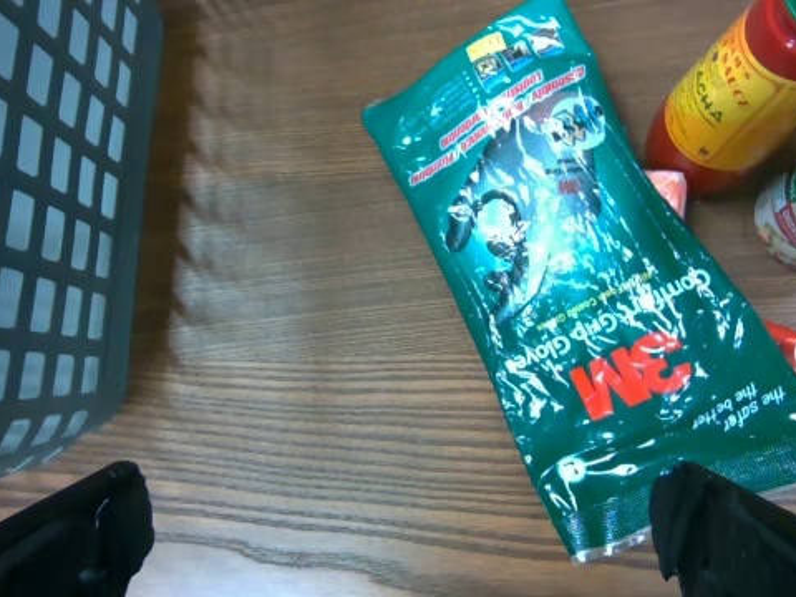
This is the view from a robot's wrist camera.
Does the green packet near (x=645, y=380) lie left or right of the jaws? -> right
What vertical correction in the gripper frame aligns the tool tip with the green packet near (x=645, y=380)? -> Shift 3.3 inches down.
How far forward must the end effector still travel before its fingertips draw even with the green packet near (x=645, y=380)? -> 6.1 inches in the pointing direction.
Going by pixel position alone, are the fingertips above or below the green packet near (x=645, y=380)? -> In the 2D image, the fingertips are below the green packet near (x=645, y=380).
